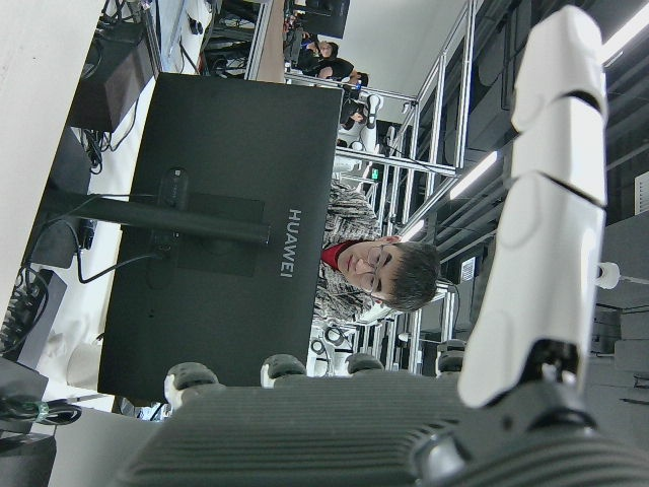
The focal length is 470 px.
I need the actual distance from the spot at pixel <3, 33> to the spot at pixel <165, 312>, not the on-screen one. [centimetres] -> 41.7 centimetres
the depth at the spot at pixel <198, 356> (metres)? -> 0.709 metres
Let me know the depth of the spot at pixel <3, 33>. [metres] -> 0.435 metres
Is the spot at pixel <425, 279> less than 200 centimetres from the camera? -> Yep
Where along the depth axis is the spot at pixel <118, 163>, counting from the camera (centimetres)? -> 92.8 centimetres
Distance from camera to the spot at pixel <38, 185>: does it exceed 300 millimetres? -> Yep
